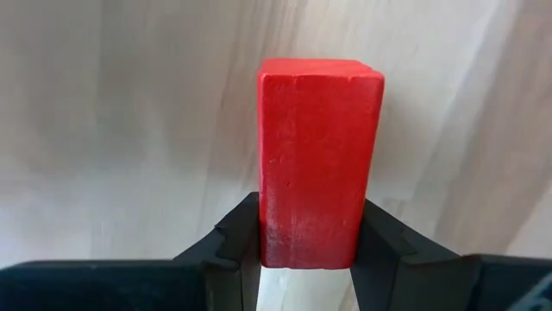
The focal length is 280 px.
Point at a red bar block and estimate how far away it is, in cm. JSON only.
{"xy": [321, 94], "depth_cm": 6.5}
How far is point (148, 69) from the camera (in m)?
0.099
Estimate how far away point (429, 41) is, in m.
0.099
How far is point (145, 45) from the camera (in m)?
0.097
